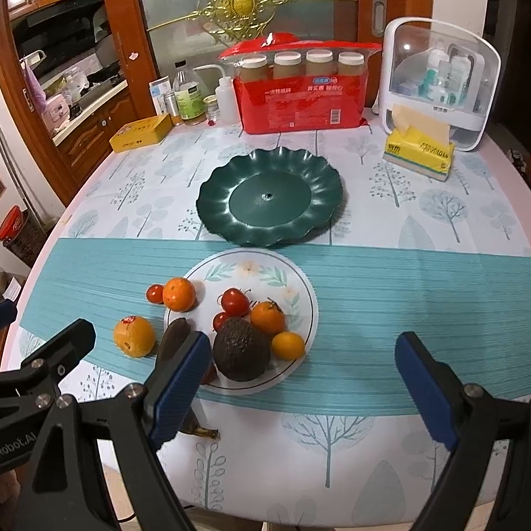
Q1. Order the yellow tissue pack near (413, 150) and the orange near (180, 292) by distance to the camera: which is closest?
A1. That would be the orange.

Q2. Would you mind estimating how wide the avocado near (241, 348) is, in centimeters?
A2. Just about 6.2 cm.

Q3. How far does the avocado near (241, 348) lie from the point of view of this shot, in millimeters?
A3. Roughly 254 mm.

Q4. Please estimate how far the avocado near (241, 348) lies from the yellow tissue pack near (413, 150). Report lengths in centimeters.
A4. Approximately 44.9 cm.

